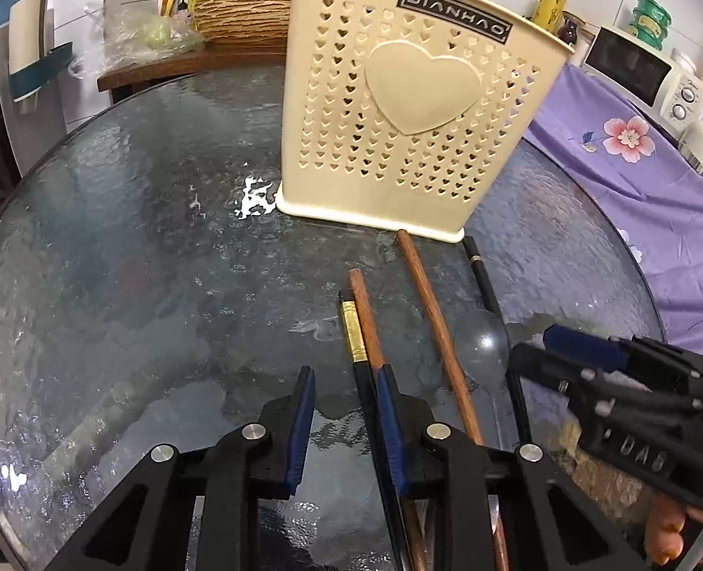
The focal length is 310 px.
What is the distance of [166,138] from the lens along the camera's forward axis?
0.777ft

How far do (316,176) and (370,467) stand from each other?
156 millimetres

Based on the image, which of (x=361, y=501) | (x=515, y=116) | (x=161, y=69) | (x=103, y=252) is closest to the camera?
(x=361, y=501)

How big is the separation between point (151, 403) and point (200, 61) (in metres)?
0.685

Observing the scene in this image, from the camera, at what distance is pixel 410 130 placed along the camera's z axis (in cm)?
14.4

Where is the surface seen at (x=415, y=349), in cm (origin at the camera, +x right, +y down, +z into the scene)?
(3.3, 3.3, 15.4)

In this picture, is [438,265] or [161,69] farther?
[161,69]

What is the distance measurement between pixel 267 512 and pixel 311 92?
0.189m

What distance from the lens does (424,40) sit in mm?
104

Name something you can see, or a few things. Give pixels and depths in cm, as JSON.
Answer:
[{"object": "holder", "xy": [399, 122], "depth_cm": 14.0}, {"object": "worktop", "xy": [147, 268], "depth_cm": 15.0}, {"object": "black chopstick", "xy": [356, 353], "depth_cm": 14.1}]

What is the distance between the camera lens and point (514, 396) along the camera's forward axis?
0.476ft

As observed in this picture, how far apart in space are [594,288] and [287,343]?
277mm

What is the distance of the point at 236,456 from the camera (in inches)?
2.57

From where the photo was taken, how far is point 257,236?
0.588 ft

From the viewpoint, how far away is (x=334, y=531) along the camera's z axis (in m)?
0.094

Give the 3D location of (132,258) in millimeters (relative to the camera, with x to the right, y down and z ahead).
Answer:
(-132, -17, 151)

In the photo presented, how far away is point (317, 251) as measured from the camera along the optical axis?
18.1 cm
